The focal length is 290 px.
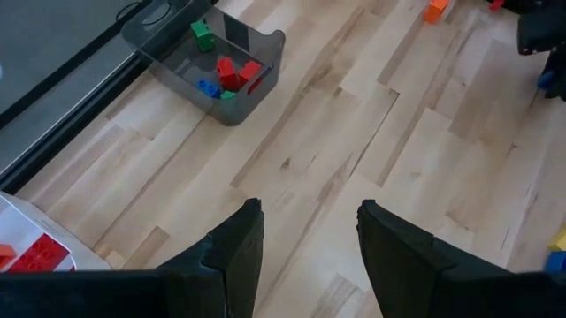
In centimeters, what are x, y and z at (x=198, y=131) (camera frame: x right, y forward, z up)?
(-12.7, 41.8, 4.5)

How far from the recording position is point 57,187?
1.257 feet

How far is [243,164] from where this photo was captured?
400 mm

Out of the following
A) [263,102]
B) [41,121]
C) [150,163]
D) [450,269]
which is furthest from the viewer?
[41,121]

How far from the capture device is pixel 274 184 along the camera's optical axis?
0.391 m

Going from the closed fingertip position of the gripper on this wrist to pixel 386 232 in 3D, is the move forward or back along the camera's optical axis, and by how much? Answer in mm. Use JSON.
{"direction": "back", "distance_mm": 29}

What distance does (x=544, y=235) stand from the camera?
37.0 centimetres

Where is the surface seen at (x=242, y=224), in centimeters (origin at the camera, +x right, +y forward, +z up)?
(-1.2, 8.1, -1.8)

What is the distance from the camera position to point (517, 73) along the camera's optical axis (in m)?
0.466

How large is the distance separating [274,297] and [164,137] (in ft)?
0.868

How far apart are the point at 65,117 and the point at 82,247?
0.631ft

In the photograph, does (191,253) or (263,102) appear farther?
(263,102)

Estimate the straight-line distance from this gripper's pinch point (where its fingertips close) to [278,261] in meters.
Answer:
0.266

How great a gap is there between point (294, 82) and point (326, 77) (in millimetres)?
52

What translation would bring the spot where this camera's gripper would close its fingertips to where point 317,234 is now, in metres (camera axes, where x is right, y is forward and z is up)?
(0.030, 0.257, -0.074)

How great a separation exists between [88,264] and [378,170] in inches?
14.37

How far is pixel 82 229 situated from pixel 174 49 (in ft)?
0.990

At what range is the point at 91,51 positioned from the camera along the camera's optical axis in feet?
5.133

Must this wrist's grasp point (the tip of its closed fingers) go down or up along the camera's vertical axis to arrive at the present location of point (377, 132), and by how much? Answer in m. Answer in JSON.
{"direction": "up", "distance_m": 0.062}

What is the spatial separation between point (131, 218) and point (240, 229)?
1.152 ft

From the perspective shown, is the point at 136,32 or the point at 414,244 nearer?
the point at 414,244

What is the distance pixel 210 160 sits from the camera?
402 mm

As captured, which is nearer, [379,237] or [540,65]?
[379,237]

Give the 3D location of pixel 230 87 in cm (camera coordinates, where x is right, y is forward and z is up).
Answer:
(-8.3, 43.0, 11.2)

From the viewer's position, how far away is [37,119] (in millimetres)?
1397

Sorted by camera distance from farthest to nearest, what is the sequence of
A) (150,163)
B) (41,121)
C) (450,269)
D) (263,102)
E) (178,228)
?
1. (41,121)
2. (263,102)
3. (150,163)
4. (178,228)
5. (450,269)

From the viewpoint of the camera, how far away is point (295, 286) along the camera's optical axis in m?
0.344
